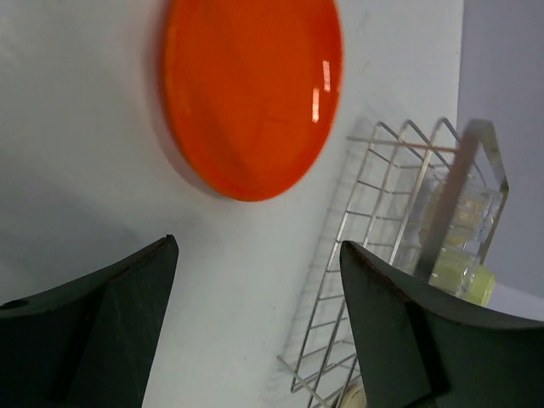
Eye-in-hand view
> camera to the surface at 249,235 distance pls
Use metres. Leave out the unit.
0.250
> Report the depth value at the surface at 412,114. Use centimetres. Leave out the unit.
42.4
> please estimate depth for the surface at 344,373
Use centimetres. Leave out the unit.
53.3
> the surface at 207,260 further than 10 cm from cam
Yes
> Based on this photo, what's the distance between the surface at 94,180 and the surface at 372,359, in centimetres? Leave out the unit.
13.8
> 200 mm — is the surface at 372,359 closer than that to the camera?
Yes
